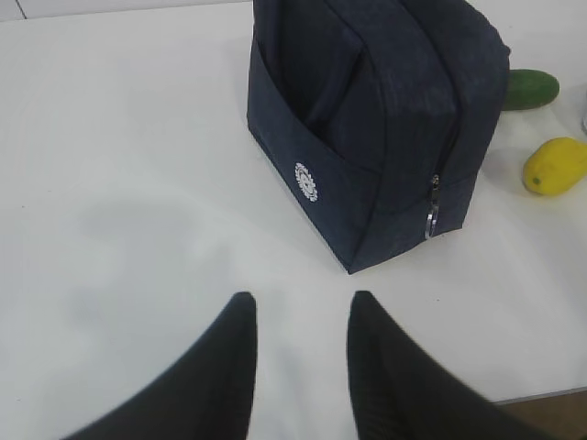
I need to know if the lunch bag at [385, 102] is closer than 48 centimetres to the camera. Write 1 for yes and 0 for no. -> 1
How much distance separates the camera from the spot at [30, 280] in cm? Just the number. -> 38.4
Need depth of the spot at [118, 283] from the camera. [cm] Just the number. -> 38.5
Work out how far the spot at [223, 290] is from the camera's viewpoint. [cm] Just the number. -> 38.5
